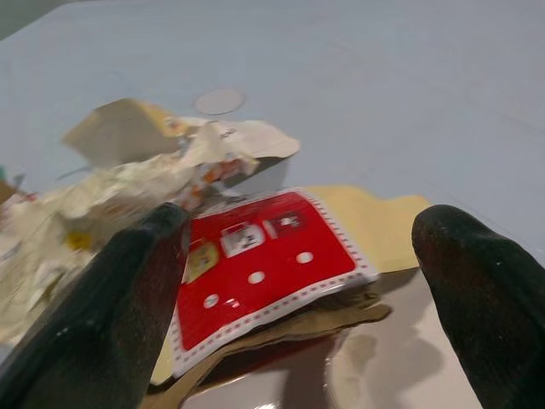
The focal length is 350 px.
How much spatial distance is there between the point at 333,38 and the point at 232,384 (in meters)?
0.400

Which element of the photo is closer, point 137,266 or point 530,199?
point 137,266

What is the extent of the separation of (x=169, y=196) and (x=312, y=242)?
7.7cm

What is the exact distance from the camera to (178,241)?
9.0 centimetres

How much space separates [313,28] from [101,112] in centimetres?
32.8

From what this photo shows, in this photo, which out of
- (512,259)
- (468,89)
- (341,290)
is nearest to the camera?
(512,259)

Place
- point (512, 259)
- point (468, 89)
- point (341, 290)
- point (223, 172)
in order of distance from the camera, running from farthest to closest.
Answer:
point (468, 89)
point (223, 172)
point (341, 290)
point (512, 259)

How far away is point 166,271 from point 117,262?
1.6 centimetres

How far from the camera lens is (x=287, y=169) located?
0.848 ft

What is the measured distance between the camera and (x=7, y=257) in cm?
17.3

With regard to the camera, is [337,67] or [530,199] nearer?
[530,199]

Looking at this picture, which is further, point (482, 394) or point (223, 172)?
point (223, 172)

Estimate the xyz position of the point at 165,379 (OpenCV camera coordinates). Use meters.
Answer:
(-0.042, 0.069, 0.133)

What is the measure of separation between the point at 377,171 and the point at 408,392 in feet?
0.497

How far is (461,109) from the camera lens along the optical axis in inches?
11.86

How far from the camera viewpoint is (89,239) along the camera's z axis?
16.6 cm

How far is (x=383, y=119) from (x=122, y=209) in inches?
8.88

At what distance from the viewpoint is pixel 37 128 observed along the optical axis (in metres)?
0.326

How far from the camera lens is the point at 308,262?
0.153 m

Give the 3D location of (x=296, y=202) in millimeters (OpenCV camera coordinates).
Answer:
(13, 0, 189)

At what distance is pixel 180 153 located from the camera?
0.198 meters

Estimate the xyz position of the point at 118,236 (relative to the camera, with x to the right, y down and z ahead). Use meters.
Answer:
(-0.034, 0.007, 0.075)

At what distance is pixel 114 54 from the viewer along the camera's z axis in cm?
44.3
